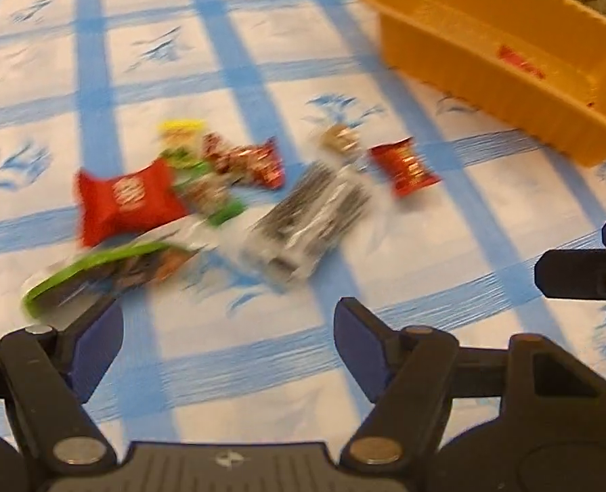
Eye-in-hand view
Operator: is the surface at (258, 97) further away than 30 inches from cam
Write 1 for yes and 0 for no.
Robot: 0
Operator: Guess how far the surface at (429, 356) is from the lens. No need to be exact.
Robot: 4 inches
Operator: Report the point-to-point distance between the surface at (470, 297) and the surface at (429, 356). No need to be exact.
Robot: 9 inches
Operator: Which object, the surface at (470, 297) or the surface at (495, 174), has more distance to the camera?
Robot: the surface at (495, 174)
